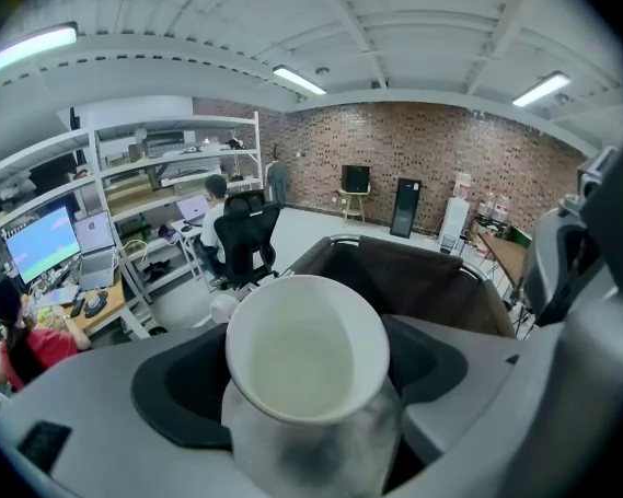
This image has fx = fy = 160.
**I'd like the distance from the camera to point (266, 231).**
1.27 m

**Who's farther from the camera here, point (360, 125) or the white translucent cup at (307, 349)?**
point (360, 125)

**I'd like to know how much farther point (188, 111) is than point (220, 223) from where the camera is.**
2.23 m

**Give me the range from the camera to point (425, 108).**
1.95 m

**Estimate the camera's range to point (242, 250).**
1.22 m

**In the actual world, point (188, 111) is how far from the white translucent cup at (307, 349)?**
6.22 m

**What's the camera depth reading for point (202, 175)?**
1.51 m

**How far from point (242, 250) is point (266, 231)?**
0.24 m

